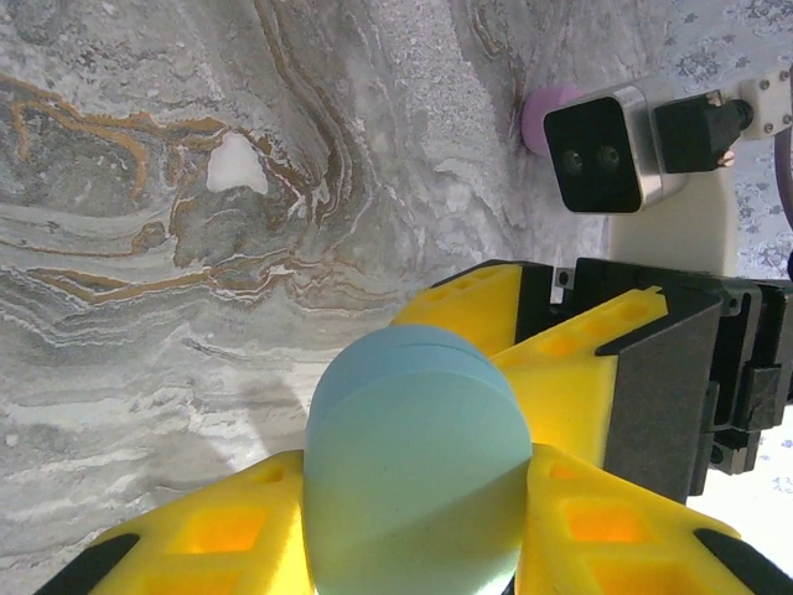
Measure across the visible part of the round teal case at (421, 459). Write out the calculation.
Real span ~ 3.7 cm
Edge pixels: (304, 459), (529, 459)
Apparent span = 529 - 304 = 225 px
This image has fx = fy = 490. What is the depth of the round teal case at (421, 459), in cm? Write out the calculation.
Depth = focal length * real span / apparent span = 490 * 3.7 / 225 = 8.1 cm
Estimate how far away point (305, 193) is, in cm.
16.9
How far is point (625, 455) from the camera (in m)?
0.122
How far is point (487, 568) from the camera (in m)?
0.084
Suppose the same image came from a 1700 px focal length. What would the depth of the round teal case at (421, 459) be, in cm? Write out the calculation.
Depth = focal length * real span / apparent span = 1700 * 3.7 / 225 = 28.0 cm
